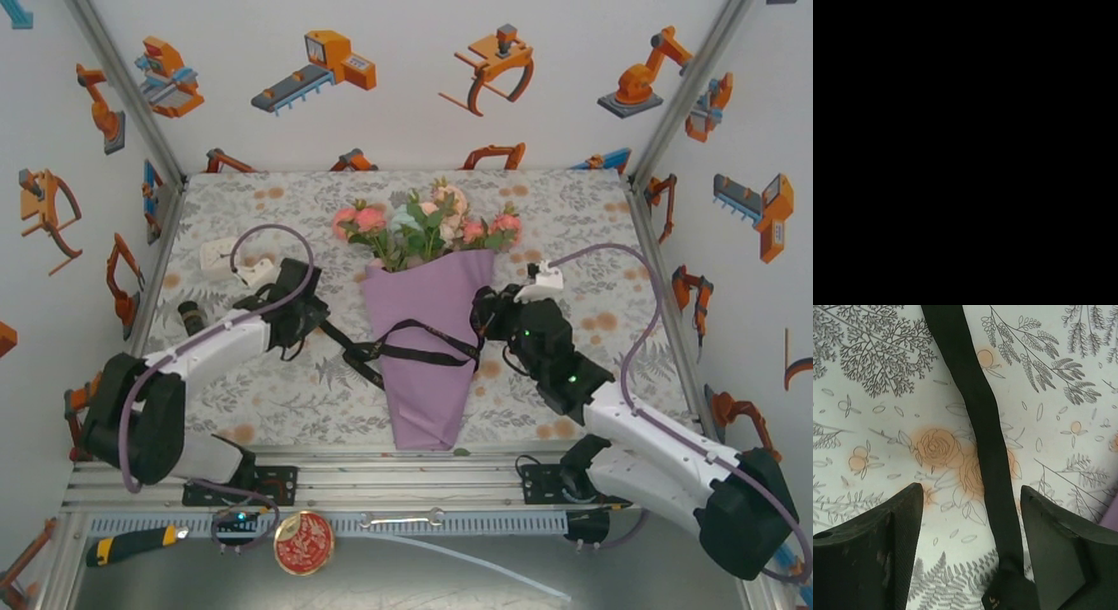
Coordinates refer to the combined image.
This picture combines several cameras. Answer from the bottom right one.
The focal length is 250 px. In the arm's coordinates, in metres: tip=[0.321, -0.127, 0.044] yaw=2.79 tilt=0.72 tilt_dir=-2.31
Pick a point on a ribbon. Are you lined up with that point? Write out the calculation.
Ribbon: at (984, 432)
Where the gripper would land if lowered vertically: (956, 475)
Gap right in the image ≈ 0.019 m
Gap up in the image ≈ 0.030 m
Image right, in the arm's axes = (cos(yaw), sin(yaw)) = (cos(2.79), sin(2.79)) = (-0.939, 0.344)
Image up, in the arm's axes = (-sin(yaw), cos(yaw)) = (-0.344, -0.939)
Move = gap right * image right + gap up * image up = 0.019 * (-0.939, 0.344) + 0.030 * (-0.344, -0.939) = (-0.028, -0.022) m
Target = tip + move = (0.321, -0.127) + (-0.028, -0.022) = (0.293, -0.149) m
Length of the move = sqrt((-0.028)^2 + (-0.022)^2) = 0.036 m
Lined up (within 0.02 m)? 0.036 >= 0.02, so no
